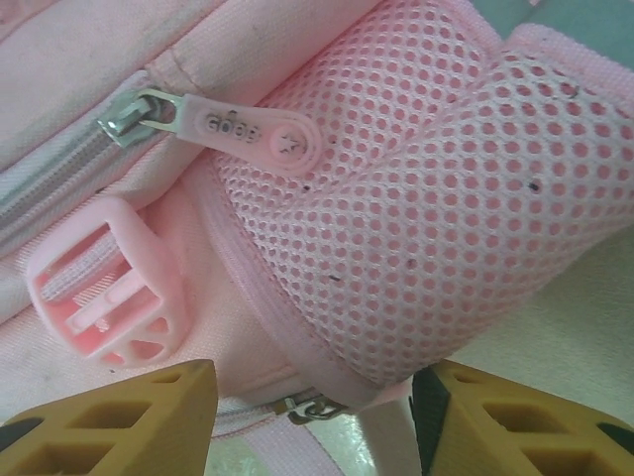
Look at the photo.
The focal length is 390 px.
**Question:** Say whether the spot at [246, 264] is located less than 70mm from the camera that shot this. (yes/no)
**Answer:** No

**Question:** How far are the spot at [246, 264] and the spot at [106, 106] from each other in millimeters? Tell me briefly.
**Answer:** About 43mm apart.

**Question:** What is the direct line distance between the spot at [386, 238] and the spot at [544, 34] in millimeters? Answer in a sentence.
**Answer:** I'd say 46mm.

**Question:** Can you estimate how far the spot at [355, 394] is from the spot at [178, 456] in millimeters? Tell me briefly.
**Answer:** Just about 38mm.

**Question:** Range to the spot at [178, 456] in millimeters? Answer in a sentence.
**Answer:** The camera is 70mm from the spot at [178, 456].

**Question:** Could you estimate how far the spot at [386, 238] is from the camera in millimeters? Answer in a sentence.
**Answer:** It's roughly 77mm from the lens.

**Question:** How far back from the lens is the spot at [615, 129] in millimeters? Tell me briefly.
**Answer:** Looks like 66mm.

